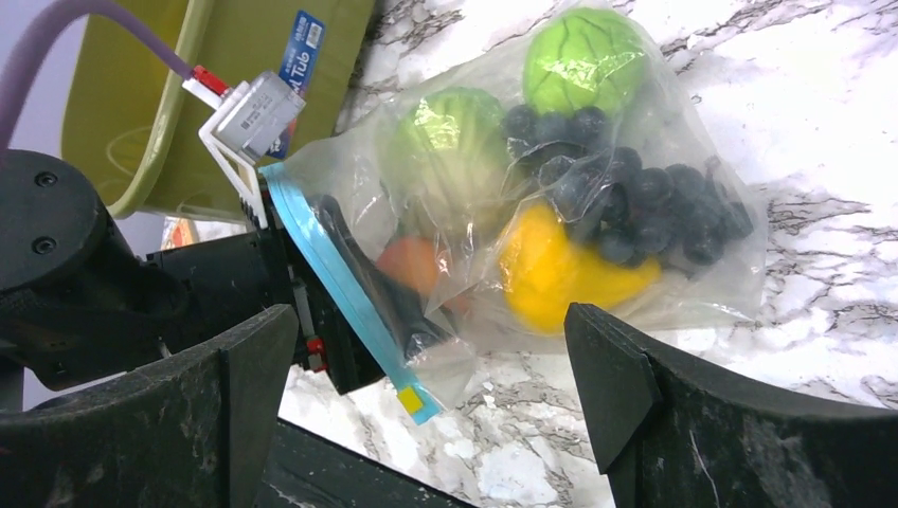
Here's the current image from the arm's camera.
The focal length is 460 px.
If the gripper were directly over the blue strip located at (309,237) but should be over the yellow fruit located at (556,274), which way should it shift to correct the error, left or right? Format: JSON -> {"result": "right"}
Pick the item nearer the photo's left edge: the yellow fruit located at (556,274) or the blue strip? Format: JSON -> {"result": "the blue strip"}
